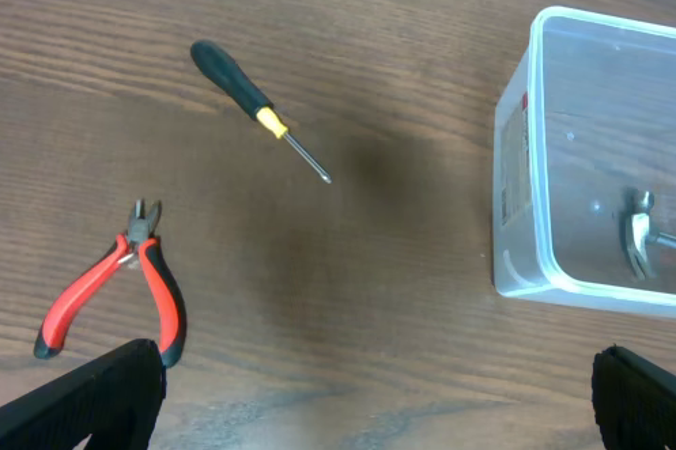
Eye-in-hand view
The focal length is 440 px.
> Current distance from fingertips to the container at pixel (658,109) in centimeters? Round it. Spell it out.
thirty-eight centimetres
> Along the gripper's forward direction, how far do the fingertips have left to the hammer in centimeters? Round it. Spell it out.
twenty-three centimetres
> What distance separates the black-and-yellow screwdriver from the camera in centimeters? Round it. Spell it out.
thirty-four centimetres
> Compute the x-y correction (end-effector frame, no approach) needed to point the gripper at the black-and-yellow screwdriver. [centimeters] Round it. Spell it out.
left: twelve centimetres / up: two centimetres
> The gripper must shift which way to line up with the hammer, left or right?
right
